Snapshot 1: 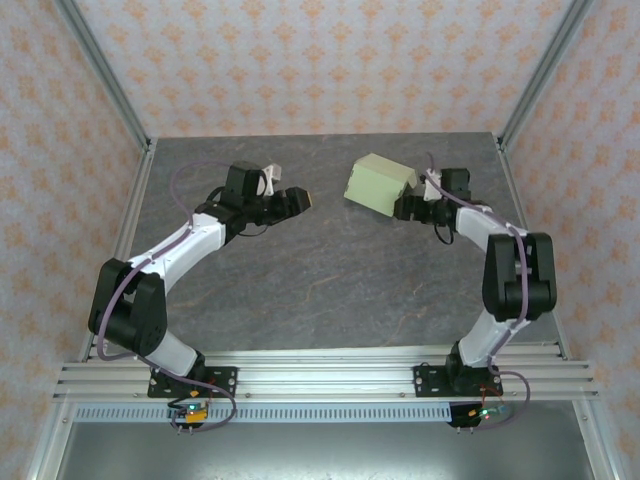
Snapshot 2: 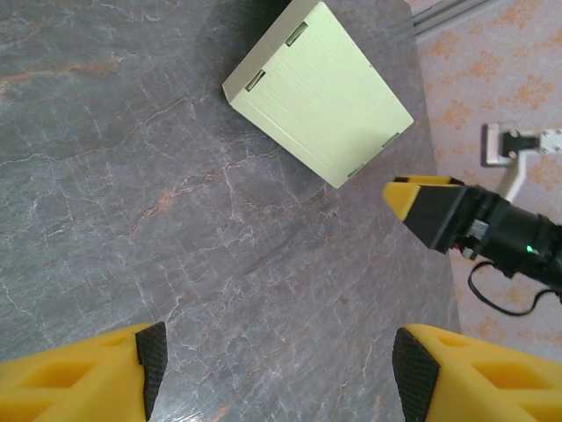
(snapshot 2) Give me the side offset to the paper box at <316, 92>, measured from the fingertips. Right 1.1 in.
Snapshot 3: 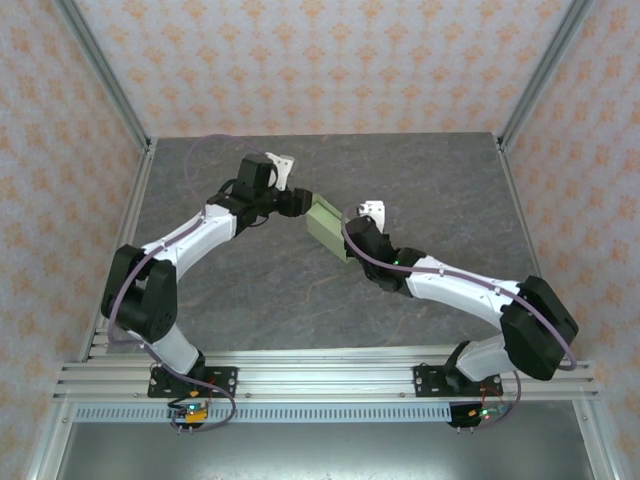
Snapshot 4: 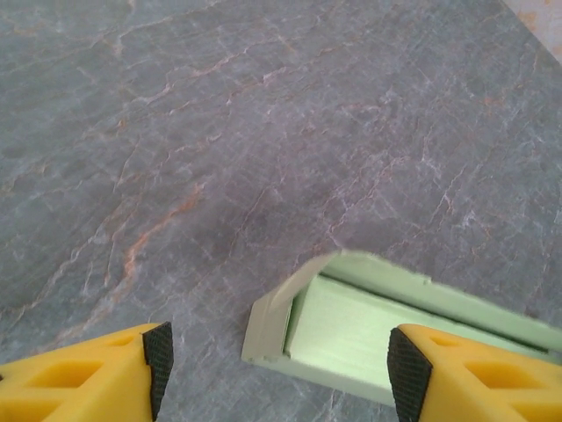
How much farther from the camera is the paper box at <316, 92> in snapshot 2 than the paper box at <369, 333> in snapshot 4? 5.1 in.
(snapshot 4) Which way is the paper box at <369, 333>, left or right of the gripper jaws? Right.
